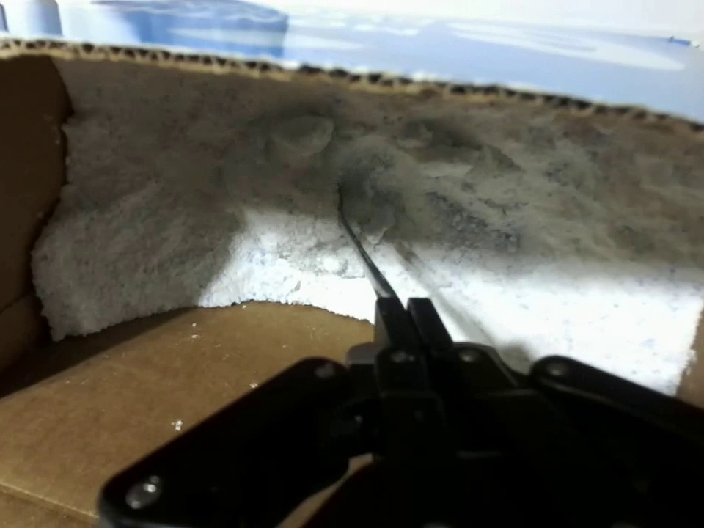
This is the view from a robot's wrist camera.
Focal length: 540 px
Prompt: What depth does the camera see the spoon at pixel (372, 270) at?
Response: 291 millimeters

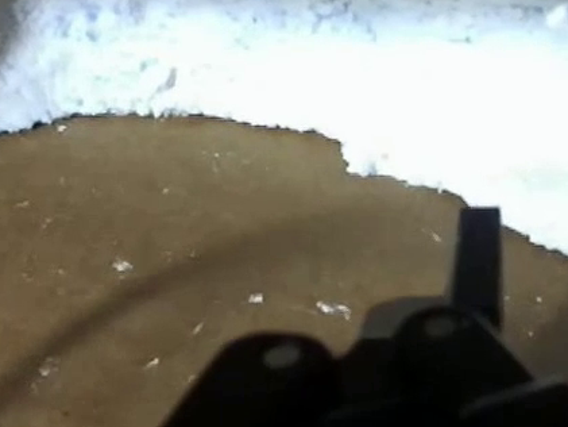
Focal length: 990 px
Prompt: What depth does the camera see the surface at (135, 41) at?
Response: 305 millimeters

